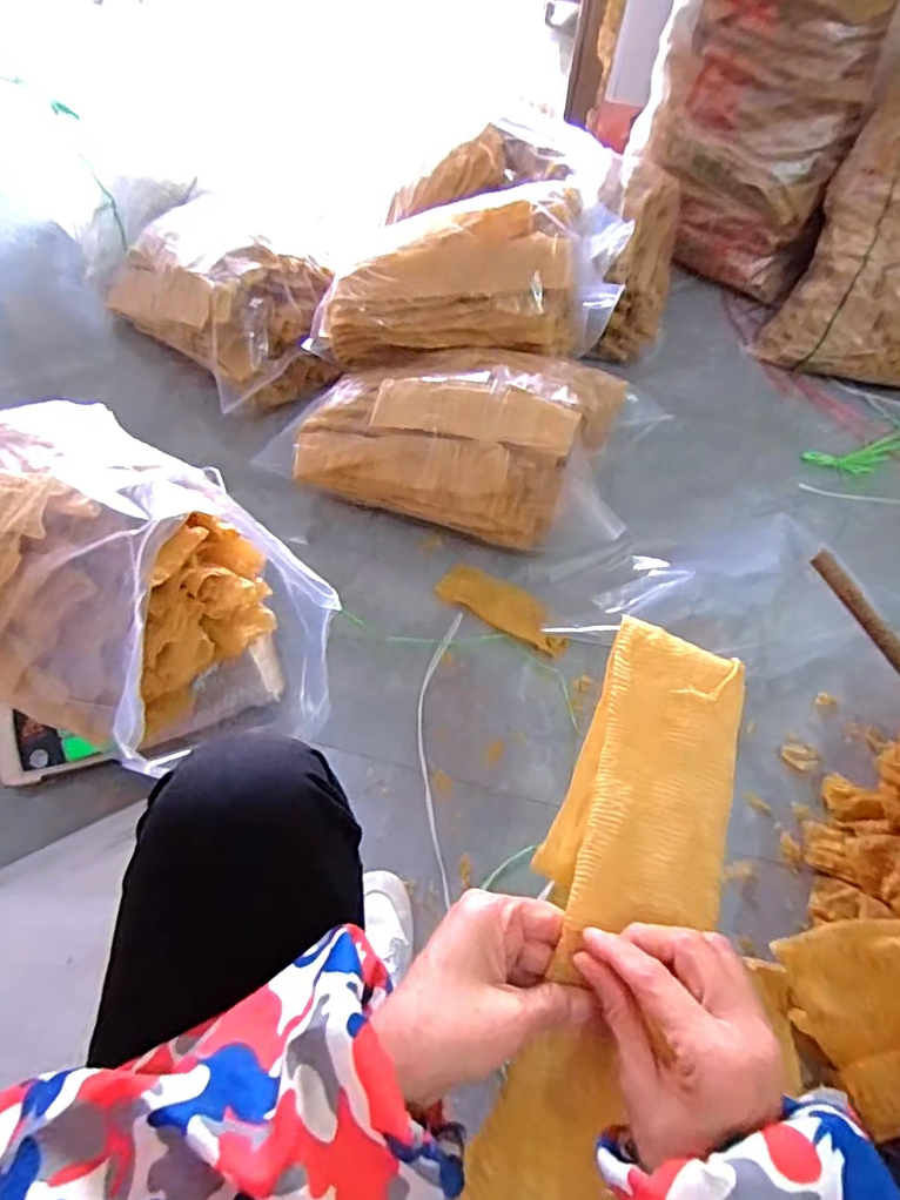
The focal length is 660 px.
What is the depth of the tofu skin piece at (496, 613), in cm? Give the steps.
Edges: (445, 574), (565, 641)
Physical size ≈ 19.5 cm
Apparent size = √((565 - 445)² + (641 - 574)²) = 137 px
Depth = focal length · physical size / apparent size = 660 · 19.5 / 137 = 93.9 cm
